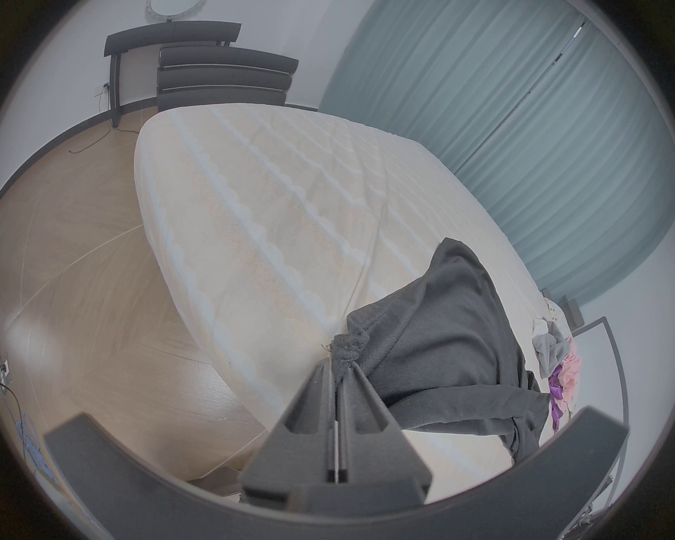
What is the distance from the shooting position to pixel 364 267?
0.658 ft

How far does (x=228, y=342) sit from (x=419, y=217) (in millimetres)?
364

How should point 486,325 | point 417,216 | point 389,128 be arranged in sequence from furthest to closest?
1. point 389,128
2. point 417,216
3. point 486,325

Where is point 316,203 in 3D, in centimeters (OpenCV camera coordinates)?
(-2.5, -8.5, 22.2)

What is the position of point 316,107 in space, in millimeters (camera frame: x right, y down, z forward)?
(-234, -1879, 1659)

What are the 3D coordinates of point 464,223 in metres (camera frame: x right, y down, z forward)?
(0.394, -0.143, 0.484)

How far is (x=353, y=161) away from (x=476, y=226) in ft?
1.703

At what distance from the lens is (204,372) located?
38.0 centimetres

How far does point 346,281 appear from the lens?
0.183 m

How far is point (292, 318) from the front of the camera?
0.474ft

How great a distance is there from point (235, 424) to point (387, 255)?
1.808 ft

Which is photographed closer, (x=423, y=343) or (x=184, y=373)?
(x=423, y=343)

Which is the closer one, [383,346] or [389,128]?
[383,346]

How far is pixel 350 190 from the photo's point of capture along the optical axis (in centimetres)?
26.9

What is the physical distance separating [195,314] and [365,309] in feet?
0.496

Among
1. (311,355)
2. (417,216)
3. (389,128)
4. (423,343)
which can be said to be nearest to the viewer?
(311,355)

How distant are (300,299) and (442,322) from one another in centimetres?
16.3

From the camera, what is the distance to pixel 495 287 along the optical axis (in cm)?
37.2

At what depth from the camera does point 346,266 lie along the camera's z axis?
0.629 ft

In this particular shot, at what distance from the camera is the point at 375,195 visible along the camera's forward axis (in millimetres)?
292

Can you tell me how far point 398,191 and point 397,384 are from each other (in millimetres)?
351

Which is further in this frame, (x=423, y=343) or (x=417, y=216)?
(x=417, y=216)

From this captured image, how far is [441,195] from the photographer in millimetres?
511
